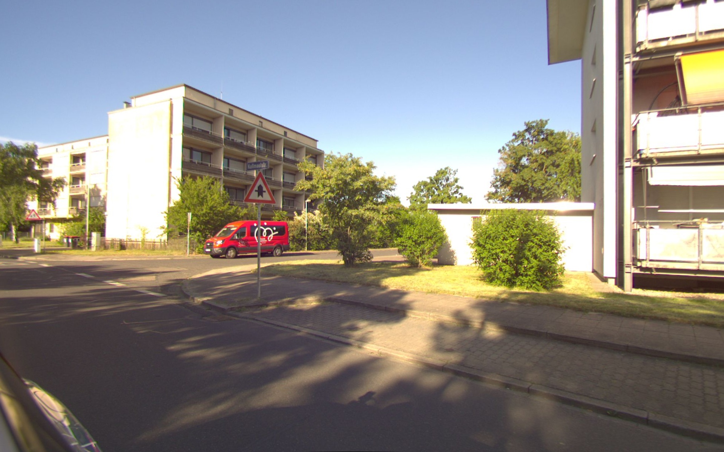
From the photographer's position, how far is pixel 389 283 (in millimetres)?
10275

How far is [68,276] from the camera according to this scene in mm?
13487

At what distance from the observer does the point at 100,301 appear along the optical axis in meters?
8.51

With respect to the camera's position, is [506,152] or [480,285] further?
[506,152]

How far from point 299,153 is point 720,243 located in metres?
40.6

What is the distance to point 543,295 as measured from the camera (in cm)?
834

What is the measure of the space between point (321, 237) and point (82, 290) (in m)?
26.5

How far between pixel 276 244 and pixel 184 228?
21.1 feet

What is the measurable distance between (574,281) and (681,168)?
13.3ft

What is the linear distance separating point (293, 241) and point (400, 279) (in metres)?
23.2

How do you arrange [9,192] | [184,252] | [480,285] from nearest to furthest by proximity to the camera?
[480,285] < [184,252] < [9,192]

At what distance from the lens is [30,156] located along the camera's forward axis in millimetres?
40807

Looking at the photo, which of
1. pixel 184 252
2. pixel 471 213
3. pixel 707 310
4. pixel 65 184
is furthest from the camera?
pixel 65 184

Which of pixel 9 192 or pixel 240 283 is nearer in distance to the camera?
pixel 240 283

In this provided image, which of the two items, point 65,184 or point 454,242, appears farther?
point 65,184

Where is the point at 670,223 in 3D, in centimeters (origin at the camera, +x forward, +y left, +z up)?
(1115, -930, 3)

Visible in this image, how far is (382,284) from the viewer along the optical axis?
33.6ft

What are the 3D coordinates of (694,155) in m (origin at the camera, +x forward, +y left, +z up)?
(9.35, -8.40, 1.67)

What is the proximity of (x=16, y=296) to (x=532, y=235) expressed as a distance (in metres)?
12.4

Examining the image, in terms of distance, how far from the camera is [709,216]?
10620 mm

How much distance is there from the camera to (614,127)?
11.4 meters

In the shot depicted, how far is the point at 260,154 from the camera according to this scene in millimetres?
38235

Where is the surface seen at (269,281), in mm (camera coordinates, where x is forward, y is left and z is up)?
(11555, 2667, -1703)
